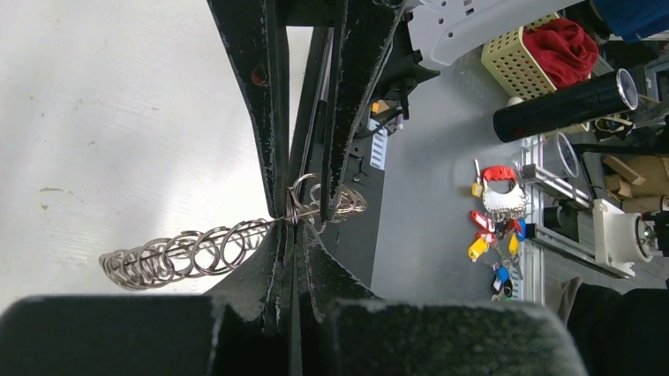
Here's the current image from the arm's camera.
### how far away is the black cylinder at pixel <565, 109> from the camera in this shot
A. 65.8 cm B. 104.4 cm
A

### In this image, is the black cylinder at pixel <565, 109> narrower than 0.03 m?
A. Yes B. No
B

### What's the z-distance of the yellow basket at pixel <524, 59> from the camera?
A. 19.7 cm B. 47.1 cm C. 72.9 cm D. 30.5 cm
C

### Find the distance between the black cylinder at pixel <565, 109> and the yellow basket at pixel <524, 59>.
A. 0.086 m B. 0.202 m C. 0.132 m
C

